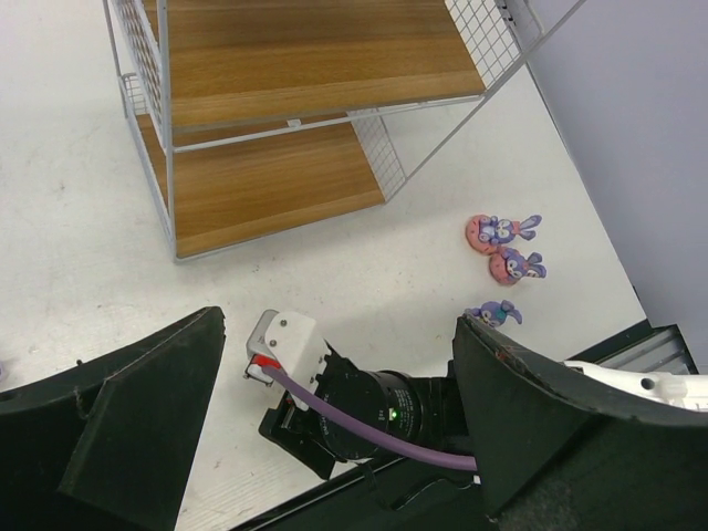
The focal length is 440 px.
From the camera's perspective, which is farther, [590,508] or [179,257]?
[179,257]

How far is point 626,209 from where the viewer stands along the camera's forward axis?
31.36 inches

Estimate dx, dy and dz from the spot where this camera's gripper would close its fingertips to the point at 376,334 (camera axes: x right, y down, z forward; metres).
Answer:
(0.038, 0.067, 0.423)

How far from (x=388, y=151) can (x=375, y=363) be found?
319 millimetres

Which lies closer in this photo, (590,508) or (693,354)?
(590,508)

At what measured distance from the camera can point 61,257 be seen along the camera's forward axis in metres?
0.465

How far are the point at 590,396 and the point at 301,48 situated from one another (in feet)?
1.137

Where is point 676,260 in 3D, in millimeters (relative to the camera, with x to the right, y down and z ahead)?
(562, -17, 743)

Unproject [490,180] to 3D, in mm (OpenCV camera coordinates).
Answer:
(231, -149, 721)

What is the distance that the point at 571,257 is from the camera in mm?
738

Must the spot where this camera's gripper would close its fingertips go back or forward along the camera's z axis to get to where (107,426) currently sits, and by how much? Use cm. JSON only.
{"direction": "back", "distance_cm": 6.9}

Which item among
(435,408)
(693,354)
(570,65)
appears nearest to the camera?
(435,408)

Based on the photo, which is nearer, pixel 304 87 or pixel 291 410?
pixel 304 87

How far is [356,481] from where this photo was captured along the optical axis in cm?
51.0

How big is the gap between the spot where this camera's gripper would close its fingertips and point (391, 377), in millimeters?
168

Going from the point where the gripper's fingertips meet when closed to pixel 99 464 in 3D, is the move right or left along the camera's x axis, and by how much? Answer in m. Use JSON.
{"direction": "left", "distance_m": 0.041}

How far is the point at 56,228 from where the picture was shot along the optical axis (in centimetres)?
47.2

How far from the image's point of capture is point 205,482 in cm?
45.5

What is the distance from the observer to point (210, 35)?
32.2 centimetres

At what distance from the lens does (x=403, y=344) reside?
0.582 m

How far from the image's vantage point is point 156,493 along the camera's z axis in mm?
101

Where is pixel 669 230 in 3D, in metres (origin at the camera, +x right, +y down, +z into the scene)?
(0.548, -0.069, 0.740)

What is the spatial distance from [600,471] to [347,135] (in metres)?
0.612

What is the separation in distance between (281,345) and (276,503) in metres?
0.243

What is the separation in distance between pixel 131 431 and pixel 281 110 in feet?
0.925

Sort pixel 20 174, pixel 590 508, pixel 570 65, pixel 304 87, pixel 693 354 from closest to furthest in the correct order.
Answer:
1. pixel 590 508
2. pixel 304 87
3. pixel 20 174
4. pixel 693 354
5. pixel 570 65

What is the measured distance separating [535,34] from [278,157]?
651 millimetres
